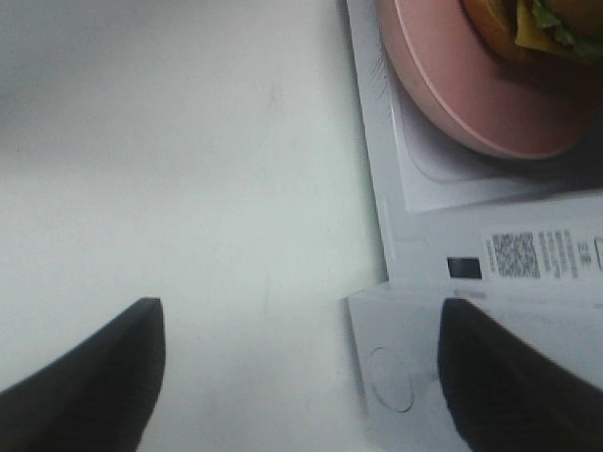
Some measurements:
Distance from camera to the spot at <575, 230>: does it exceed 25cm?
No.
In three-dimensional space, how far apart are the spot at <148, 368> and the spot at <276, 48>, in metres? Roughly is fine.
They're about 0.24m apart.
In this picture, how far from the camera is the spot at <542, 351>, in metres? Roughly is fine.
About 0.20m.
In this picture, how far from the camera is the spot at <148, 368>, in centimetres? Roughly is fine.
The depth is 11cm.
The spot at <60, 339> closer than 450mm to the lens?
Yes.
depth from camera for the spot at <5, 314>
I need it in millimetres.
Roughly 228mm from the viewpoint.
